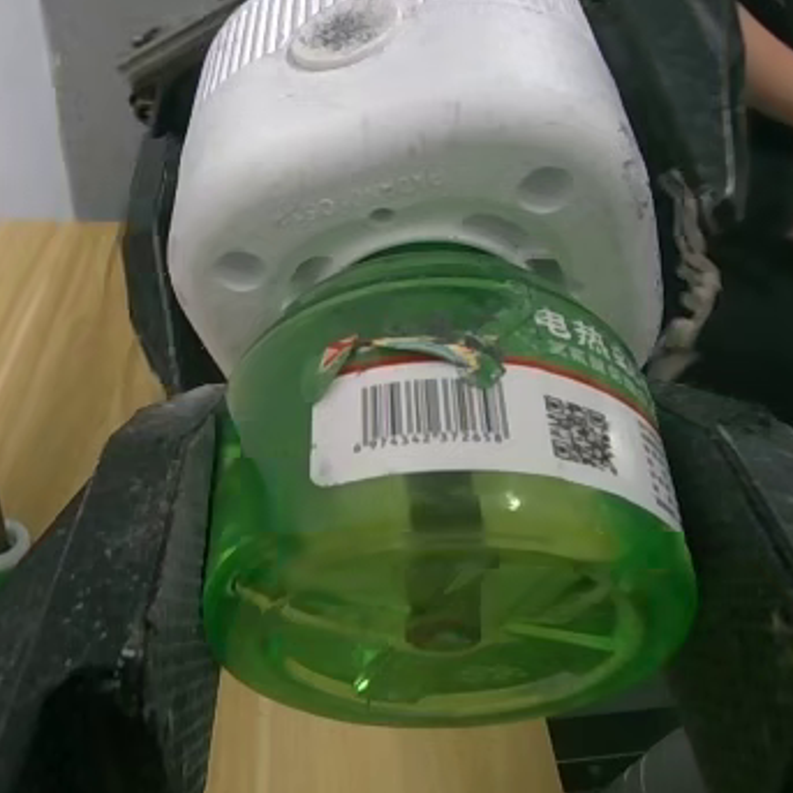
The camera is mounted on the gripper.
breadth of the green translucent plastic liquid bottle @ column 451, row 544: 3.6 cm
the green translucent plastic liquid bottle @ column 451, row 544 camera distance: 6.3 cm
